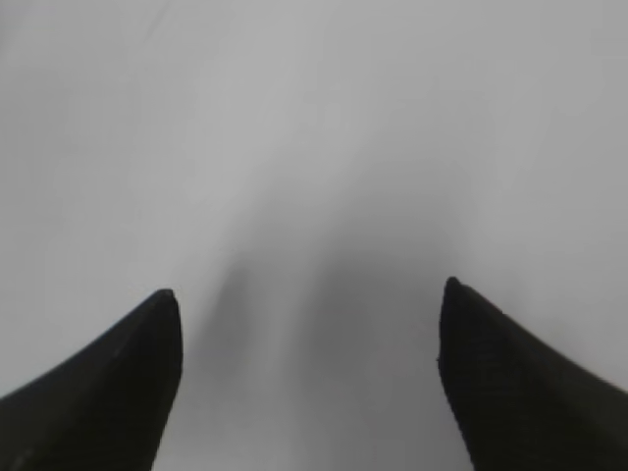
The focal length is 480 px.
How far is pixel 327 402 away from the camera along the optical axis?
0.530ft

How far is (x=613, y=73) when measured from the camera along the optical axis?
0.23 m

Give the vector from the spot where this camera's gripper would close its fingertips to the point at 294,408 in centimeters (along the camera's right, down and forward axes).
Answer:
(-0.6, 3.8, 3.9)

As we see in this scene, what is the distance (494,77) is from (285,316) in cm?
14.6

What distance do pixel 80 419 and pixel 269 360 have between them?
0.325 ft

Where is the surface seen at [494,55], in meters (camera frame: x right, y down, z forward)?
(0.084, -0.076, 0.228)

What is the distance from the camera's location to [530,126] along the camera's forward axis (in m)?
0.21

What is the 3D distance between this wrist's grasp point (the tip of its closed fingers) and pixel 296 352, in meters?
0.05

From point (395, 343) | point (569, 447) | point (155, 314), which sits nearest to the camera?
point (569, 447)

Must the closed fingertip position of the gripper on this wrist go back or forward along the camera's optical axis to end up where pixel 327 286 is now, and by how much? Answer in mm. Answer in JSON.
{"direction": "forward", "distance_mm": 56}

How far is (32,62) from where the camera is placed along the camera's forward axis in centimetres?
21.0

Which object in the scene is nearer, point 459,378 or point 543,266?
point 459,378

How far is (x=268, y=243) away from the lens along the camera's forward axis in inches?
7.19

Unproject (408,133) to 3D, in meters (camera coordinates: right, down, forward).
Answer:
(0.040, -0.036, 0.207)

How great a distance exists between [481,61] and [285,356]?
0.528 feet

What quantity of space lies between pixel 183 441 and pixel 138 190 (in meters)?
0.09

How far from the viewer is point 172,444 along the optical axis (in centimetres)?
15.4

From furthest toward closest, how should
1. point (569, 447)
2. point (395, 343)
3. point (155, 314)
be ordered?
1. point (395, 343)
2. point (155, 314)
3. point (569, 447)

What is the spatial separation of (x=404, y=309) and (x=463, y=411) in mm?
69

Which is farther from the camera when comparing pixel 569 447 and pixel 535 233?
pixel 535 233

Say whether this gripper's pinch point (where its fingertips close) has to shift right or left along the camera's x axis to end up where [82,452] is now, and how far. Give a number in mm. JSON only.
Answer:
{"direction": "left", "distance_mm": 33}

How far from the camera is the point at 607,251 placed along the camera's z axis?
0.624ft

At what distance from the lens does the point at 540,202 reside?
19.7 centimetres

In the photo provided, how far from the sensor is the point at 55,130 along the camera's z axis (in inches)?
7.75

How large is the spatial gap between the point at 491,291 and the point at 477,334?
0.09 m

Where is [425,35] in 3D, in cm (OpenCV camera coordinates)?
(5.2, -8.7, 23.1)

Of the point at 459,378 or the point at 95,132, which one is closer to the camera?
the point at 459,378
